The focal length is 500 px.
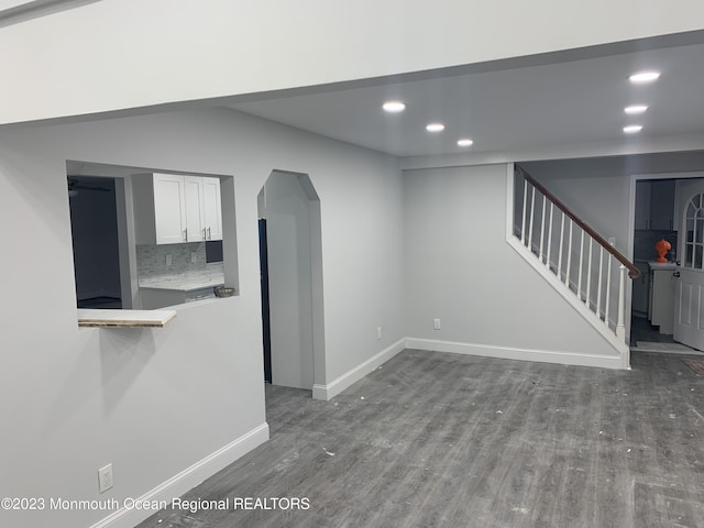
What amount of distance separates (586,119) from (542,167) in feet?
8.60

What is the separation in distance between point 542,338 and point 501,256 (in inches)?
39.7

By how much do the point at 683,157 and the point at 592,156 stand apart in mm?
1364

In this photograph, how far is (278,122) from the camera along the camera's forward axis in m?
3.71

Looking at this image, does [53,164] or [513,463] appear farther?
[513,463]

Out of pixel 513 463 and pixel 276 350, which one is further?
pixel 276 350

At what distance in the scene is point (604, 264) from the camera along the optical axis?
5.83 metres

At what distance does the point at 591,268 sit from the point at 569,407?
2268 millimetres

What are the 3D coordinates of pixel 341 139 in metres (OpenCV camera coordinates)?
(-0.09, -1.12, 4.45)

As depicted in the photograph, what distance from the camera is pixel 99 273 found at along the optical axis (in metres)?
8.47

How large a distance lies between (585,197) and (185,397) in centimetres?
509

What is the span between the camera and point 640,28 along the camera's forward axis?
108cm

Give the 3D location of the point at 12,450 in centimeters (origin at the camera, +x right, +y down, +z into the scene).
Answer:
(-143, 78, 209)

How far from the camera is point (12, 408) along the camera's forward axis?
209cm

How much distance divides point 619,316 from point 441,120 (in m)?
3.11

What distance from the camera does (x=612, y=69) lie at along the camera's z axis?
2.37 meters

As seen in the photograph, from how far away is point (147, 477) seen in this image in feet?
8.93

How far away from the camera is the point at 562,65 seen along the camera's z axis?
7.51 ft

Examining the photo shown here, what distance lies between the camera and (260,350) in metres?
3.62

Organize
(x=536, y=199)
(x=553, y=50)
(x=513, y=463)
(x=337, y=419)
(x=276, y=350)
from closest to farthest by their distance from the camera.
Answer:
1. (x=553, y=50)
2. (x=513, y=463)
3. (x=337, y=419)
4. (x=276, y=350)
5. (x=536, y=199)

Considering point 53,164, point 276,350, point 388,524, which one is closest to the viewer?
point 53,164

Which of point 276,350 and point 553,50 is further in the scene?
point 276,350

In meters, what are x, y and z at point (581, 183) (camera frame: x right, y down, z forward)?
(2.76, -0.97, 5.97)
